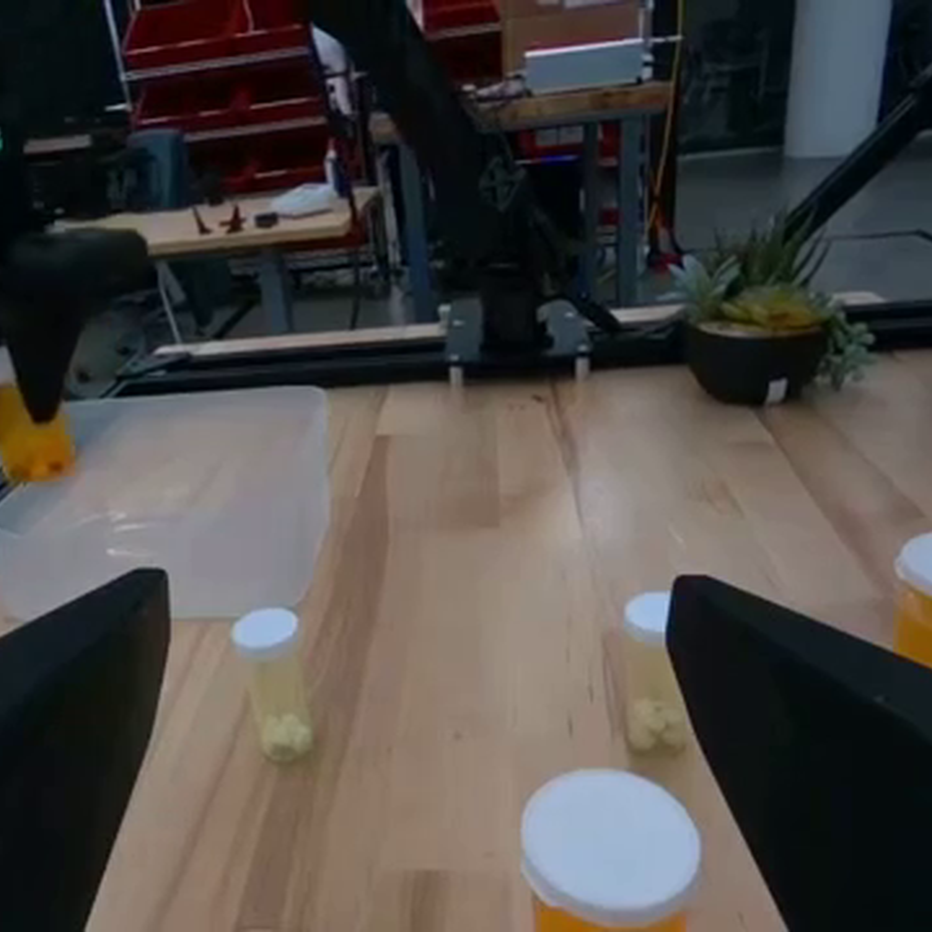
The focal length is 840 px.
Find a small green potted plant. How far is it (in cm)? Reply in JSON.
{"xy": [772, 335], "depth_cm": 57.9}
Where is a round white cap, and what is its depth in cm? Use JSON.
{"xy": [265, 632], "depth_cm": 32.6}
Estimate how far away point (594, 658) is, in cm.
38.2
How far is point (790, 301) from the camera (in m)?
0.59
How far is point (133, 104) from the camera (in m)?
3.48
